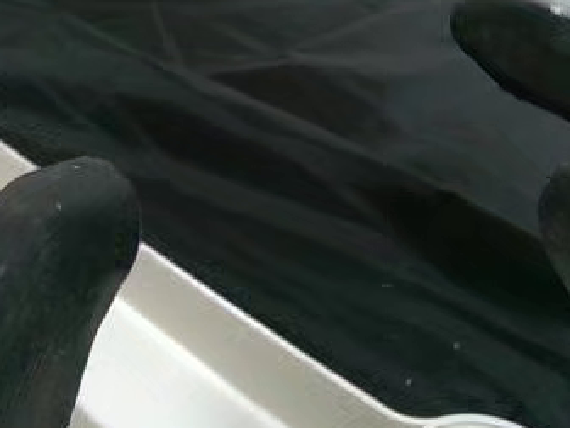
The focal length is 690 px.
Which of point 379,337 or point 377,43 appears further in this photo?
point 377,43

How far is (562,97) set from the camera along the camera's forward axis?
197mm

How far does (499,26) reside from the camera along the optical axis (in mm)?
201

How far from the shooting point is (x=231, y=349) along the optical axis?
0.711ft

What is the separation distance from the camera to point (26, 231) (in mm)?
73

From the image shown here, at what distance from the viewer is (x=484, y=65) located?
0.695 ft

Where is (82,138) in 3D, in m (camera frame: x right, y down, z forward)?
(-0.103, -0.039, 0.346)

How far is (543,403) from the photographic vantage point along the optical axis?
24.0 cm

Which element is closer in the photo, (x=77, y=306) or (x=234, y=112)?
(x=77, y=306)

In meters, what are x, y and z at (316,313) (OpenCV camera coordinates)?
(0.012, 0.038, 0.269)

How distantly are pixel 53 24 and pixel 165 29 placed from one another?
7.3 cm

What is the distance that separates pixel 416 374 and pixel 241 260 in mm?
86

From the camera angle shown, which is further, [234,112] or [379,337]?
[234,112]

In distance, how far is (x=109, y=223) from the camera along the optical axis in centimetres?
8.8

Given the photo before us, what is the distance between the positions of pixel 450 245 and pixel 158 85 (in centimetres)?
19.1

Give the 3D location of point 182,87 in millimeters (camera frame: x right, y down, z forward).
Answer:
(-59, -73, 392)

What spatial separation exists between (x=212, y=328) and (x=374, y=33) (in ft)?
1.11

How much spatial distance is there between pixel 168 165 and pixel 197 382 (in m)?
0.14

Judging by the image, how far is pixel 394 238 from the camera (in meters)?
0.31

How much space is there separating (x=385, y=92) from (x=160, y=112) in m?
0.14

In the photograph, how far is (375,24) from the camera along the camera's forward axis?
0.51 meters

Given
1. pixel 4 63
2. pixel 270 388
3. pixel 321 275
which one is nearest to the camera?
pixel 270 388

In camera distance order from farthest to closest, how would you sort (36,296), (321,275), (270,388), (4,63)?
1. (4,63)
2. (321,275)
3. (270,388)
4. (36,296)
